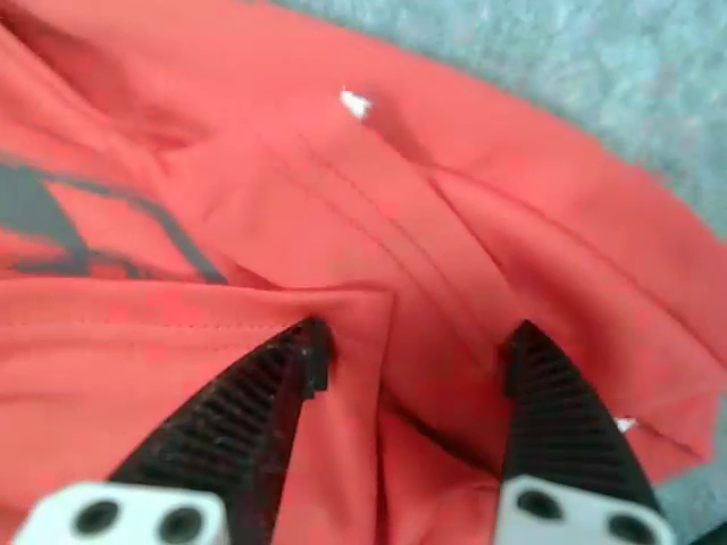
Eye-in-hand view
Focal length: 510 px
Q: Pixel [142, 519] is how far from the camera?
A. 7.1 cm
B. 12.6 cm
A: A
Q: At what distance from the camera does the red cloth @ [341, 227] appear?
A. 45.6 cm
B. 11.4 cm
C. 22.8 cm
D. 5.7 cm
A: B
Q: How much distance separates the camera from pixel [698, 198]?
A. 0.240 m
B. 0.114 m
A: B
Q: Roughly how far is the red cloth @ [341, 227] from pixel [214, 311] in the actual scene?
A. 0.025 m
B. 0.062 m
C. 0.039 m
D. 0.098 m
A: C
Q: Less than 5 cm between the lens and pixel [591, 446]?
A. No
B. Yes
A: A
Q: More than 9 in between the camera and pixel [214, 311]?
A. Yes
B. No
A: B
